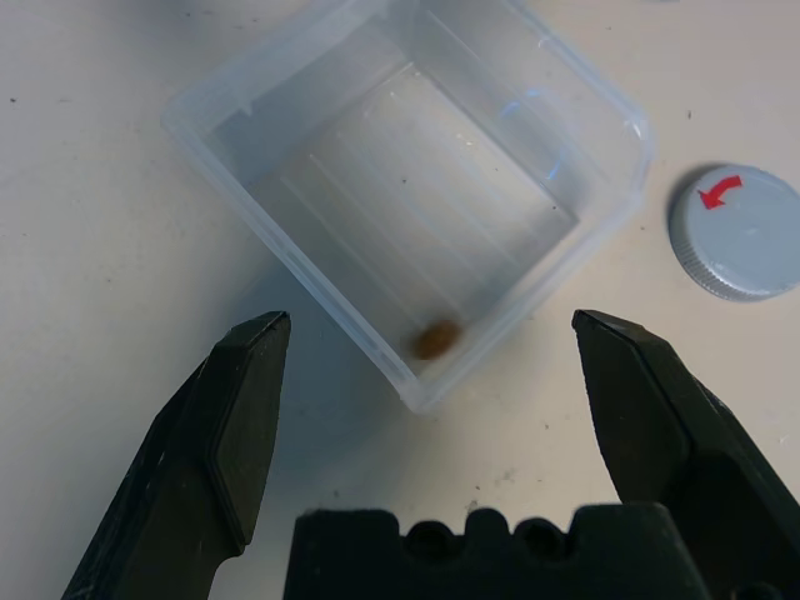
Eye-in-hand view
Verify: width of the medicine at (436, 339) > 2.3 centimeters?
no
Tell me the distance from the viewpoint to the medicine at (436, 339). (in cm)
16.6 centimeters
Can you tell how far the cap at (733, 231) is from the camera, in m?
0.171 meters
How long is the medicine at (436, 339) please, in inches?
0.7 inches
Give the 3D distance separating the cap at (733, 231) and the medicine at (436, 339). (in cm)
11.2 centimeters
